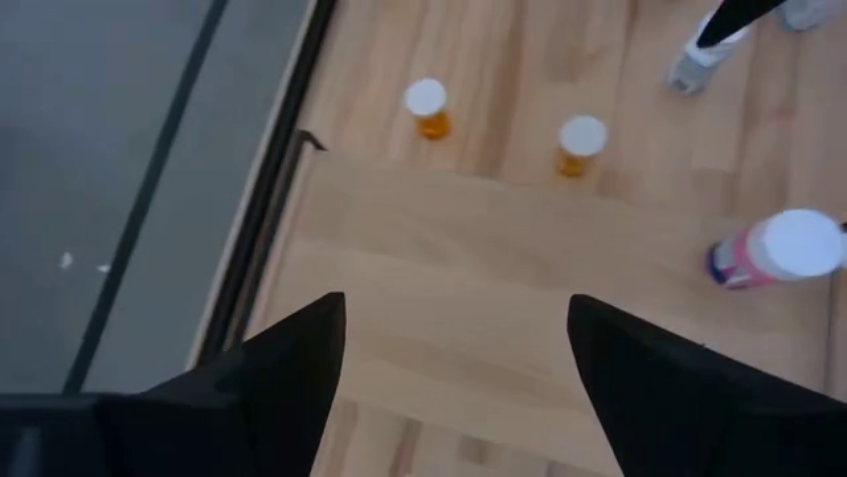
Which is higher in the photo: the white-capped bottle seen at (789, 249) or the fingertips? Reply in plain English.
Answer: In the photo, the white-capped bottle seen at (789, 249) appears higher than the fingertips.
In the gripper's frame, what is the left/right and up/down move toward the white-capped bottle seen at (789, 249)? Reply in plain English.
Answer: In the gripper's frame, pointing the fingers straight at the white-capped bottle seen at (789, 249) calls for a shift of 18.9 cm to the right and 2.8 cm down.
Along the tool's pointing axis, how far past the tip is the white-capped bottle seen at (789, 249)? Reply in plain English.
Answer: Depth-wise, along the approach, the white-capped bottle seen at (789, 249) lies in front of the fingers by 12.2 cm.
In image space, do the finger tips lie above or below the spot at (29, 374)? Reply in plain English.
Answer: The finger tips appear above the spot at (29, 374) in the shot.
